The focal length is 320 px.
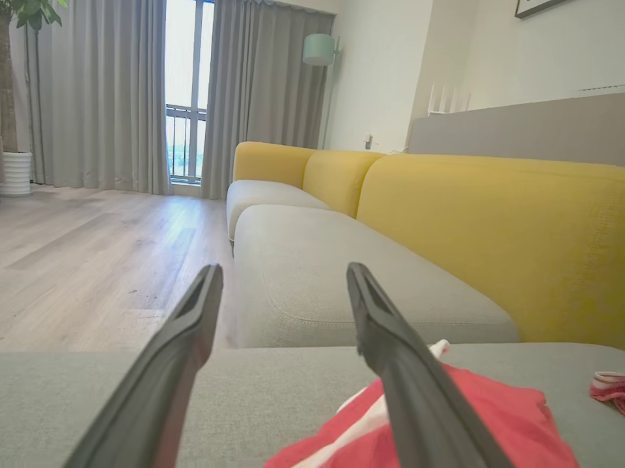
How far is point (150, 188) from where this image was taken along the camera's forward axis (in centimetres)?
330.7

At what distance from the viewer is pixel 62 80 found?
285.6 cm

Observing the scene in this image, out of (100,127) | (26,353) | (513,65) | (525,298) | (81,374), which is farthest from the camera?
(100,127)

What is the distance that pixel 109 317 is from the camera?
3.305ft

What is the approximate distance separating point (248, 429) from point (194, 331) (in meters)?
0.235

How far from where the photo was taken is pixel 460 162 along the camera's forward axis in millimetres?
1077

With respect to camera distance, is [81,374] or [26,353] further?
[26,353]

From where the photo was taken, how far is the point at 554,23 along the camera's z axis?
1.384 m

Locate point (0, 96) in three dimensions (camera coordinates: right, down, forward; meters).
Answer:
(-2.416, -1.082, 2.211)

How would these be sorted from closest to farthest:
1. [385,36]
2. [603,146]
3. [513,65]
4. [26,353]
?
[26,353] < [603,146] < [513,65] < [385,36]

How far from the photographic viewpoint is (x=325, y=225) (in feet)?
3.942

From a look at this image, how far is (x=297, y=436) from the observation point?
0.259 metres

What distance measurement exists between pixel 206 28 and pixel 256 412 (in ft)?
12.744

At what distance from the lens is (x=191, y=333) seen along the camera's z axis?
71 mm

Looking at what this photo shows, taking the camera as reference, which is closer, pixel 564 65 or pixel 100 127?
pixel 564 65

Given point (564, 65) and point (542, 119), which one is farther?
point (564, 65)

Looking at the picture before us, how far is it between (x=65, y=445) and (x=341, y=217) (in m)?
1.301

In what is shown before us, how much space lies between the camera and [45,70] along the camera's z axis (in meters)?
2.791

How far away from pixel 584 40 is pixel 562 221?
1.035 metres

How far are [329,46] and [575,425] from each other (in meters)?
3.199

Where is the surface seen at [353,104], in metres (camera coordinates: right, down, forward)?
(0.331, -1.076, 2.725)

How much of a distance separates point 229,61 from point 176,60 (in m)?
0.575

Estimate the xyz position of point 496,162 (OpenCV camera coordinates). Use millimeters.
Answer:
(515, -200, 947)
